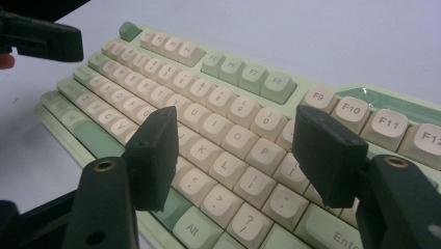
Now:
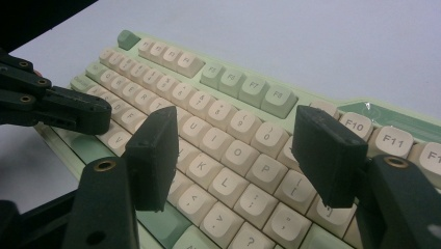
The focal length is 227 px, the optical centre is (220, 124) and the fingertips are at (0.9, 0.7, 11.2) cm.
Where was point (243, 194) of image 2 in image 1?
[243, 176]
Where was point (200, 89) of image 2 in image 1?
[200, 77]
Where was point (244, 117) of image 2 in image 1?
[244, 103]
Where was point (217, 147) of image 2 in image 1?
[217, 132]
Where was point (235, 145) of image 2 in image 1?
[235, 130]
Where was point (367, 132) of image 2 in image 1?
[364, 114]
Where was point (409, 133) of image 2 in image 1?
[404, 115]
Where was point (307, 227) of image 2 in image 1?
[304, 206]
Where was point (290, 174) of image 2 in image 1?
[289, 157]
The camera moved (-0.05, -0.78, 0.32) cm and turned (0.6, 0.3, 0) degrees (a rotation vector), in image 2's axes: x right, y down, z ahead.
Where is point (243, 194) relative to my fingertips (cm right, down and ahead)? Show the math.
In image 1: (243, 176)
Lens distortion: small
With the camera's turn undone = (243, 176) rotated by (-0.6, -0.3, 0) degrees = (242, 178)
Shift in y = 178 - 194 = -16 px
Pixels from centre = 178 - 124 = 54 px
Depth = (focal length * move down - pixels from centre * move ahead) / shift = (227 * (-0.78) - 54 * 0.32) / (-16) = (-177.06 - 17.28) / (-16) = -194.34 / (-16) = 12.1 cm
Right of the camera = (x - centre x) * depth / focal length = (243 - 220) * 12.1 / 227 = 1.2 cm
Down from the camera = (y - centre y) * depth / focal length = (194 - 124) * 12.1 / 227 = 3.7 cm
Offset = (right, down, depth) - fingertips = (1.2, 3.7, 12.1) - (0.9, 0.7, 11.2) = (0.3, 3.0, 0.9) cm
Between the fingers? no
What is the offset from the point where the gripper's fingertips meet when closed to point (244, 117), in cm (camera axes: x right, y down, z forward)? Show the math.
In image 1: (244, 103)
Lens distortion: small
With the camera's turn undone = (244, 103) rotated by (-0.6, -0.3, 0) degrees = (243, 105)
Shift in y = 105 - 117 = -12 px
Pixels from centre = 105 - 124 = -19 px
Depth = (focal length * move down - pixels from centre * move ahead) / shift = (227 * (-0.78) - (-19) * 0.32) / (-12) = (-177.06 - (-6.08)) / (-12) = -170.98 / (-12) = 14.2 cm
Right of the camera = (x - centre x) * depth / focal length = (244 - 220) * 14.2 / 227 = 1.5 cm
Down from the camera = (y - centre y) * depth / focal length = (117 - 124) * 14.2 / 227 = -0.4 cm
Offset = (right, down, depth) - fingertips = (1.5, -0.4, 14.2) - (0.9, 0.7, 11.2) = (0.6, -1.1, 3.0) cm
Between the fingers? no
